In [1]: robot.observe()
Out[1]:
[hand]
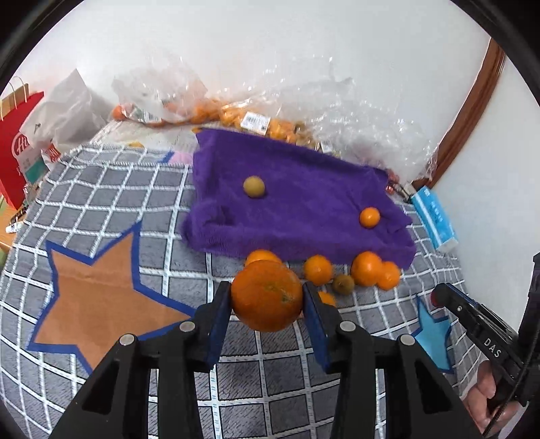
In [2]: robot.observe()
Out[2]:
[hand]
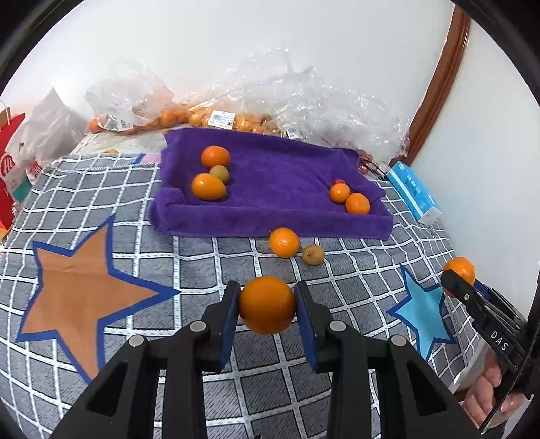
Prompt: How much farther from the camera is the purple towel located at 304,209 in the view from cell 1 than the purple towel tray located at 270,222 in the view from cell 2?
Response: 2.5 inches.

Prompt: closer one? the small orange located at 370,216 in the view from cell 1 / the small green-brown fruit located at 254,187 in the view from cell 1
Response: The small green-brown fruit.

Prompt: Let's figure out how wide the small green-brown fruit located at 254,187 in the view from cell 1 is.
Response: Around 1.1 inches.

